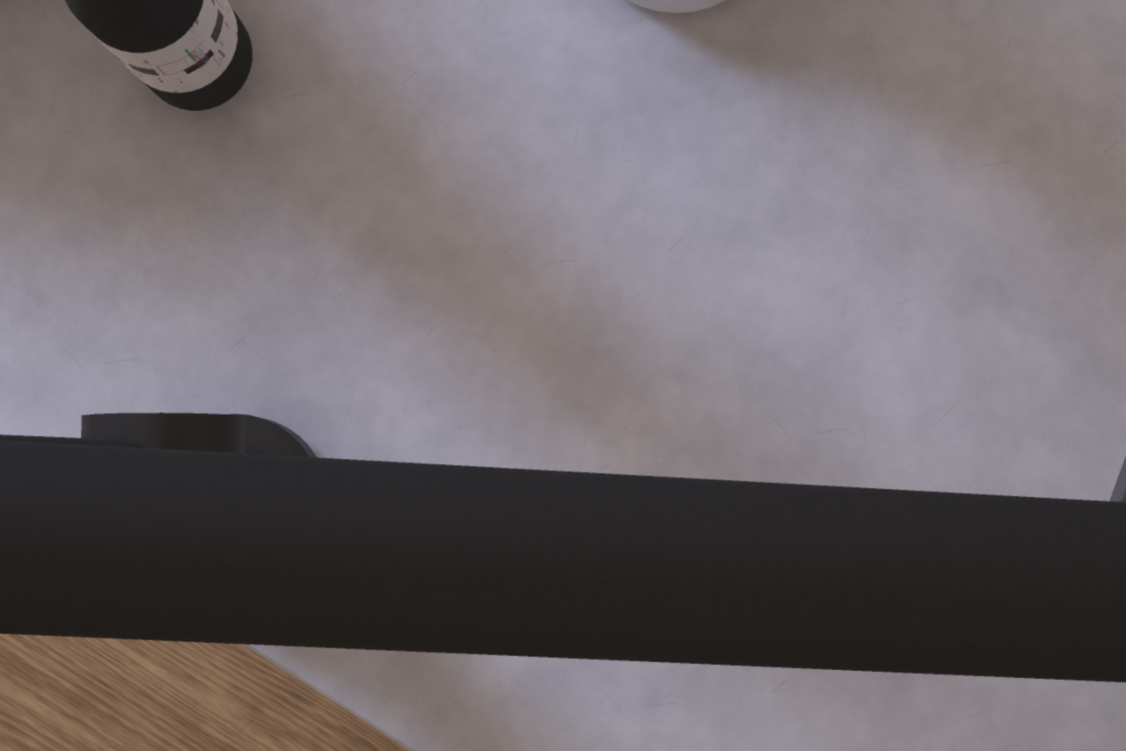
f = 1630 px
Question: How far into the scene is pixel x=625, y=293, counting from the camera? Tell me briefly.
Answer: The depth is 33.7 in.

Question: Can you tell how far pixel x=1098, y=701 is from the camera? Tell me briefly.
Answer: The depth is 33.1 in.

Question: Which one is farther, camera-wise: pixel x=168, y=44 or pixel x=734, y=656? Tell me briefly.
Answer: Pixel x=168, y=44 is the more distant one.

